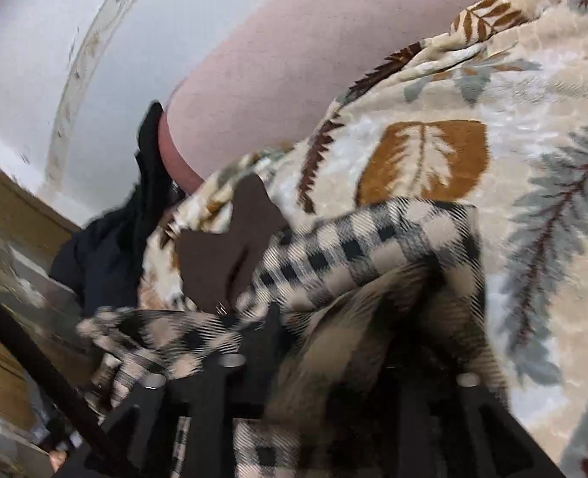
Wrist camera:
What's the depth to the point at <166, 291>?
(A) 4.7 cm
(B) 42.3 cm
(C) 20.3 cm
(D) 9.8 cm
B
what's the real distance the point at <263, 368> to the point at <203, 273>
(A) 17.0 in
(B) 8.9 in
B
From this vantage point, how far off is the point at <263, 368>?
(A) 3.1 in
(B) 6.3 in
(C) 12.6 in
A
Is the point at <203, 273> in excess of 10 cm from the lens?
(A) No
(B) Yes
B
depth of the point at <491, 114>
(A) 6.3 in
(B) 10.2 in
A
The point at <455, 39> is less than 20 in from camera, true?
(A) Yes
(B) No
A
